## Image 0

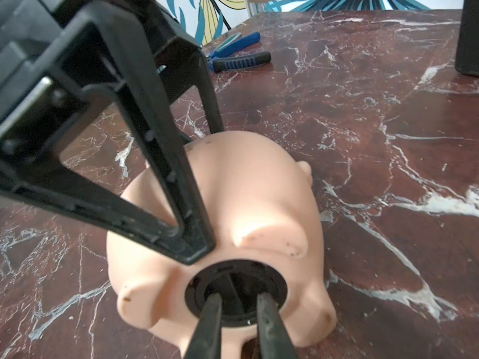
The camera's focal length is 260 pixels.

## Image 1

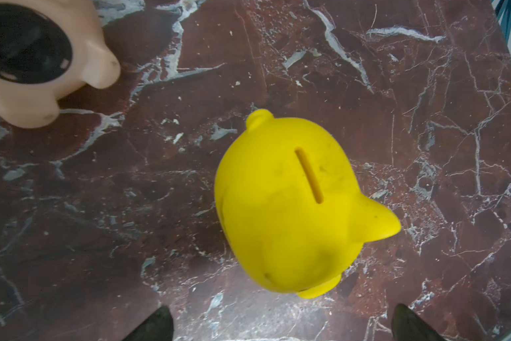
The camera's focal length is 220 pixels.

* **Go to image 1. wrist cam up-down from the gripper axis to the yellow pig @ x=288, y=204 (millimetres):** 27 up
